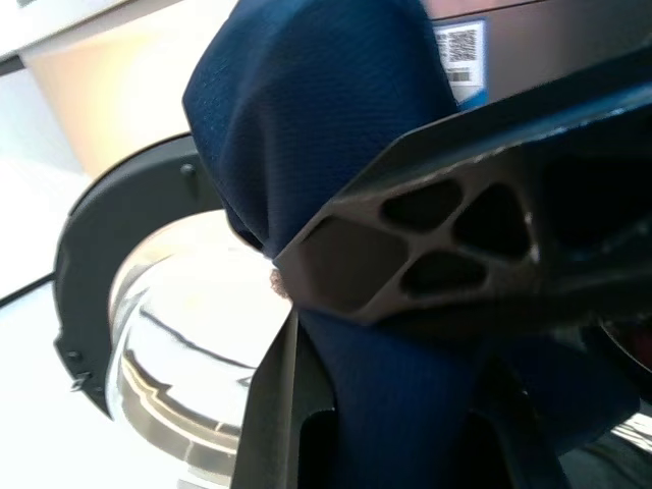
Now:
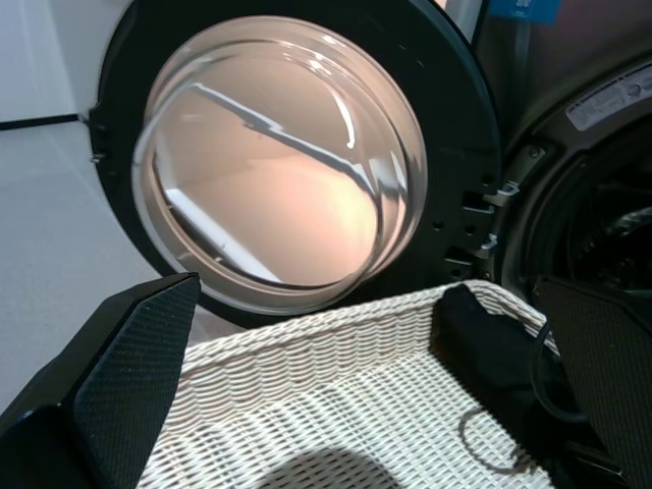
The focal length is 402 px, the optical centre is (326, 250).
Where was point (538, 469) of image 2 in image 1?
out of view
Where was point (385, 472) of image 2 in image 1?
out of view
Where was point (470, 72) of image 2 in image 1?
hidden
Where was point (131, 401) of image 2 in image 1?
on the gripper
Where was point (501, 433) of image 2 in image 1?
out of view
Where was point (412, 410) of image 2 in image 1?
out of view
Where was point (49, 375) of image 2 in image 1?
on the gripper
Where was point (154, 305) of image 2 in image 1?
on the gripper
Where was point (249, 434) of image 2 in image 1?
out of view
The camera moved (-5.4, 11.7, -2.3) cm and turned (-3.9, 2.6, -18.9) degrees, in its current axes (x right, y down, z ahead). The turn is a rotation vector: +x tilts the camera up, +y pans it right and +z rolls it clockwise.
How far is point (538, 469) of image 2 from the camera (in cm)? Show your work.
Same point in image 1: out of view, so can't triangulate
Depth by eye ≈ 32.4 cm
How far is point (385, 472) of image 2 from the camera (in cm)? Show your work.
Same point in image 1: out of view, so can't triangulate
Depth by eye ≈ 29.5 cm
